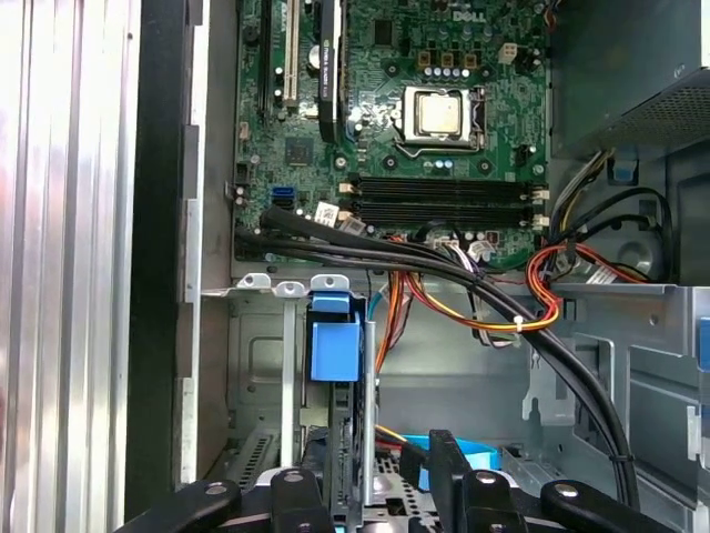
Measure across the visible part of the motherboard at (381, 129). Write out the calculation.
Real size ~ 24.6 cm
Edges: (237, 127), (546, 133)
Apparent size = sqrt((546 - 237)**2 + (133 - 127)**2) = 309 px
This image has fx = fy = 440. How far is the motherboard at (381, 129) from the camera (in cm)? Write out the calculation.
Distance = focal length * real size / apparent size = 440 * 24.6 / 309 = 35.0 cm
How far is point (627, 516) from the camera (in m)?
0.093
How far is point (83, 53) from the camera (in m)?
0.351
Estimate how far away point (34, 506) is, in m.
0.342
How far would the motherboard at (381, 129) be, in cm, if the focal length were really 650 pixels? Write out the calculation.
Distance = focal length * real size / apparent size = 650 * 24.6 / 309 = 51.7 cm
